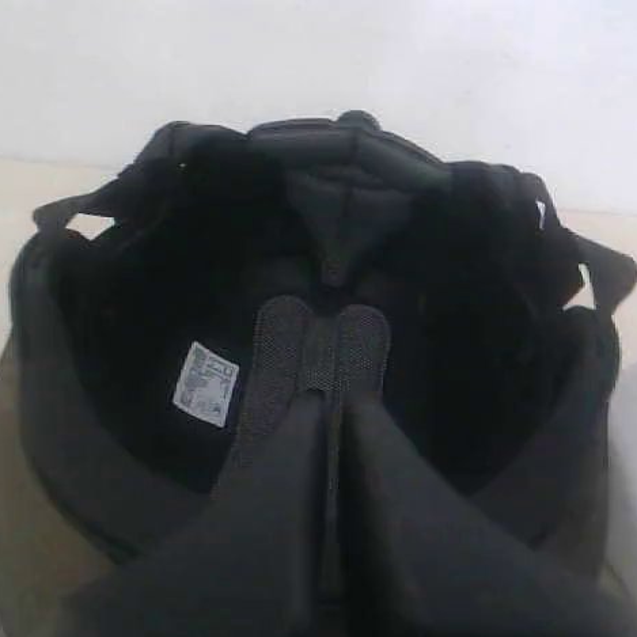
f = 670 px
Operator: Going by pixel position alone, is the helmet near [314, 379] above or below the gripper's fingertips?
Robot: In the photo, the helmet near [314, 379] is above the gripper's fingertips.
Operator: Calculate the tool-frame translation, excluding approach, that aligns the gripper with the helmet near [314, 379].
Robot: Aligning the claw with the helmet near [314, 379] in the gripper's own frame takes 1.4 centimeters left and 10.4 centimeters down.
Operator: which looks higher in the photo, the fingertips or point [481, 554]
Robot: The fingertips are higher in the photo.
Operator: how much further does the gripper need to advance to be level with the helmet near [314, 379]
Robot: The remaining forward travel before the fingers are even with the helmet near [314, 379] is 23.4 centimeters.
